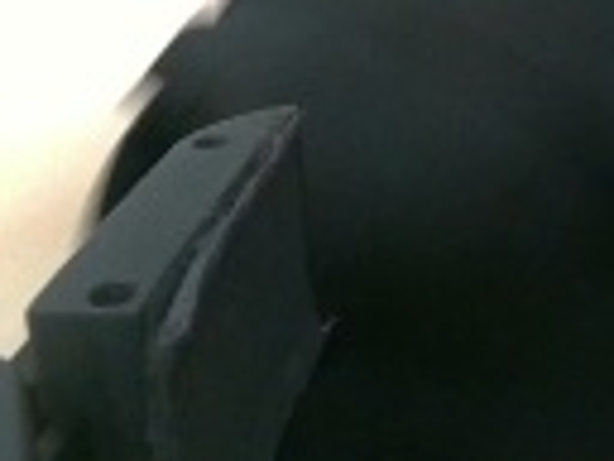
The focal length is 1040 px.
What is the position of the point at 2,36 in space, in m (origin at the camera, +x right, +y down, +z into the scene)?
(-0.064, -0.042, 0.238)

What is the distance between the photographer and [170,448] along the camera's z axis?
74mm

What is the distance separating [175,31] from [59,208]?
49 millimetres

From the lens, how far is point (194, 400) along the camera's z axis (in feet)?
0.255

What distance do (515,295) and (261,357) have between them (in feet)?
0.304

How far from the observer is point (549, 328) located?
6.93 inches

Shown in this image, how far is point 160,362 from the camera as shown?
0.073 metres

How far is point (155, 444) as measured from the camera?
74mm

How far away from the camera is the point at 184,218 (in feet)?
0.276

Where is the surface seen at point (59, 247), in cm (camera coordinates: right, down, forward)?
(-4.4, 0.2, 20.8)

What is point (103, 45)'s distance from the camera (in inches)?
9.27

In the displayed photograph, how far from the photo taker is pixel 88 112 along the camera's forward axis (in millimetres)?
225

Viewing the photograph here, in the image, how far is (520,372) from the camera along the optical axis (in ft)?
0.575

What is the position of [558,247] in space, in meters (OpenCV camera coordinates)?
(0.044, 0.003, 0.178)
